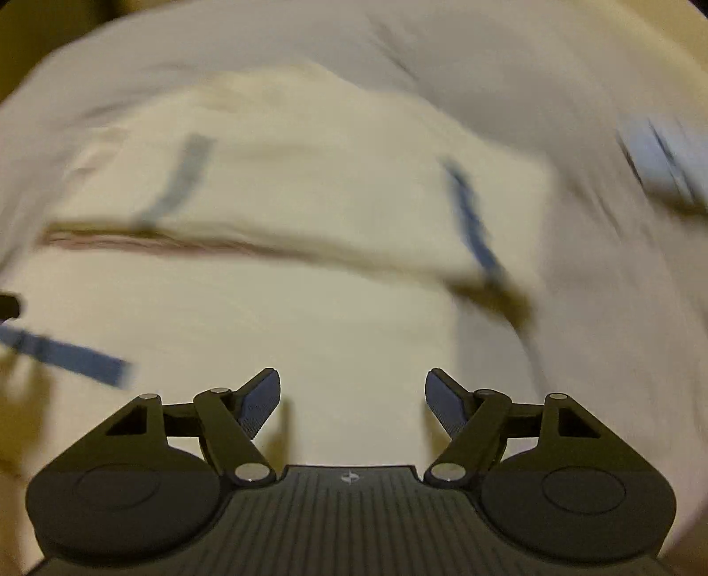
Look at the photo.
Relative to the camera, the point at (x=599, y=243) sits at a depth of 26.9 cm.
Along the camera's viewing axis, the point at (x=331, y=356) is 21.1 cm out.
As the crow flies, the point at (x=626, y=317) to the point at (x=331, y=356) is 27.3 cm.
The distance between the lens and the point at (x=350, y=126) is 31.7 cm.
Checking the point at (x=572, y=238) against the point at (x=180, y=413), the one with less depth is the point at (x=180, y=413).
